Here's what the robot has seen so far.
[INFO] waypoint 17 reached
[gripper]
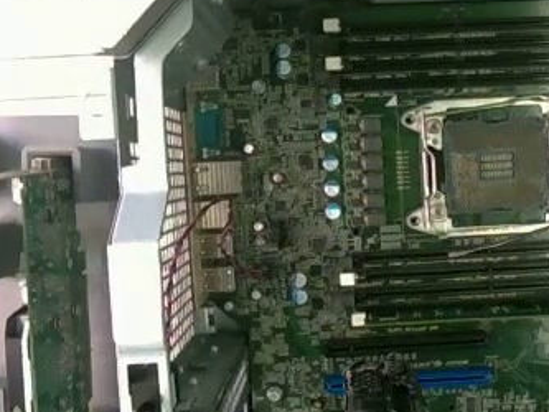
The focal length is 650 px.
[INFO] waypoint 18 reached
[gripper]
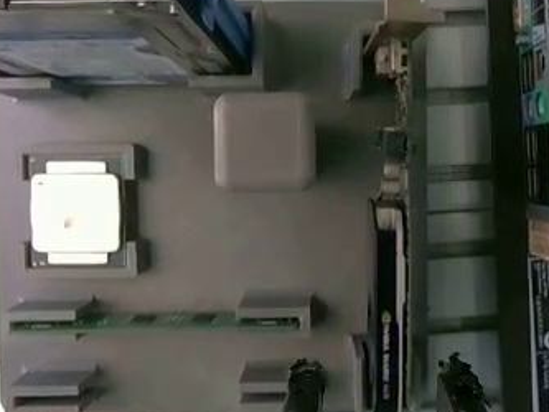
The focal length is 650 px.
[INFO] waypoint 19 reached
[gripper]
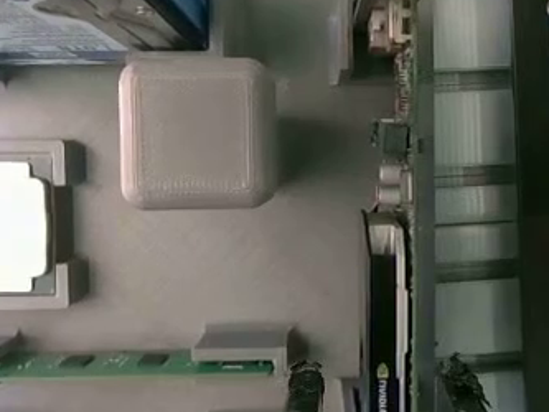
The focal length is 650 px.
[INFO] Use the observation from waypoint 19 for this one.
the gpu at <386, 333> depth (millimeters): 189
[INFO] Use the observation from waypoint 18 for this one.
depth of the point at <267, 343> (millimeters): 335
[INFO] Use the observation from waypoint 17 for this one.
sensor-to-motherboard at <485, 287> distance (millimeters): 350
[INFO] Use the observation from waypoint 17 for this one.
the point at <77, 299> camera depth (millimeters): 358
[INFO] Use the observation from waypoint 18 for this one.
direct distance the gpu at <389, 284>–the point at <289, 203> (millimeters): 93
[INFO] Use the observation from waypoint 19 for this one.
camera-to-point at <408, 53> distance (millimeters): 190
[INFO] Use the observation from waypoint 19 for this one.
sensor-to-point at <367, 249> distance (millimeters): 191
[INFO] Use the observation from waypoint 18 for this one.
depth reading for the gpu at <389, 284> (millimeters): 253
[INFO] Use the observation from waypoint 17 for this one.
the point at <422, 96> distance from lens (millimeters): 348
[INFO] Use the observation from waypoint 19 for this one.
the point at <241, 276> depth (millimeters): 269
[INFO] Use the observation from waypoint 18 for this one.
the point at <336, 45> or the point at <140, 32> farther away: point at <336, 45>
